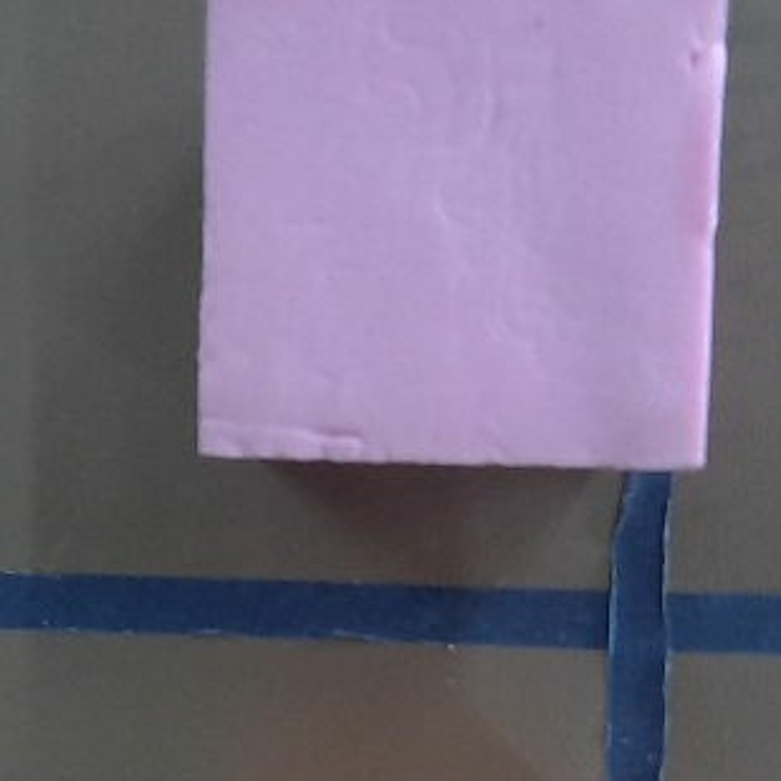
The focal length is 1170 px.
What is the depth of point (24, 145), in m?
0.199
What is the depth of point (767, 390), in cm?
19.3
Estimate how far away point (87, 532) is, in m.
0.200
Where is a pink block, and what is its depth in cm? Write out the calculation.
Location: (458, 200)
Endpoints: (204, 185), (719, 199)
Size in the image = √((719 - 204)² + (199 - 185)²) = 515 px
Actual size ≈ 6.0 cm
Depth = focal length · actual size / size in the image = 1170 · 6.0 / 515 = 13.6 cm
